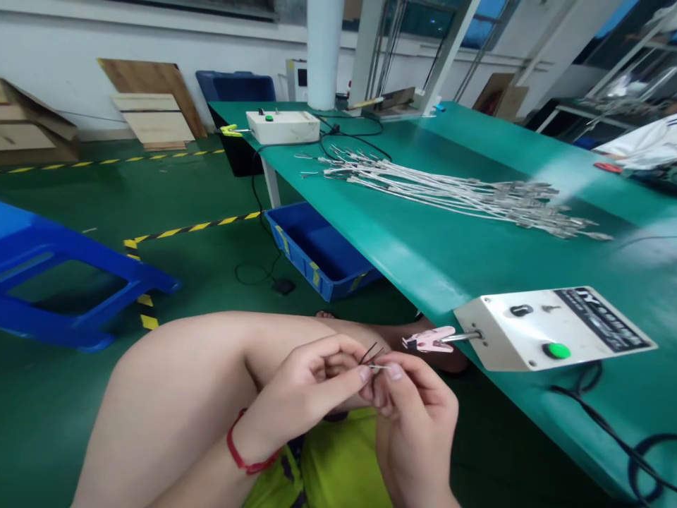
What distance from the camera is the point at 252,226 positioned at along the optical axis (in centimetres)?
127.1

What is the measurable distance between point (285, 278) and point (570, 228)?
0.987 m

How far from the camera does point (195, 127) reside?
179.5 cm

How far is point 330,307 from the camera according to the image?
1.006 meters

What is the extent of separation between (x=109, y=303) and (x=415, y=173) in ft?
3.711

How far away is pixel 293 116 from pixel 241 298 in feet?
2.903

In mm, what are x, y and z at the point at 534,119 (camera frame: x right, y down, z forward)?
(1525, -1384, 1664)

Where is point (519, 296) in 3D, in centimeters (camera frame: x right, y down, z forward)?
(20.3, 6.3, 24.1)

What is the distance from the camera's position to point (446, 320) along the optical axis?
270 mm

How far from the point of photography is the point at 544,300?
24.0 centimetres

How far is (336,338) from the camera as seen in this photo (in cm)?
22.4

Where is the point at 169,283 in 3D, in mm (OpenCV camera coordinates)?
(-750, 173, 1018)

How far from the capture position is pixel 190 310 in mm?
953

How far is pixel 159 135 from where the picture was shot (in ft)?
5.542

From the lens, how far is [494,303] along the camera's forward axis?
0.753 ft
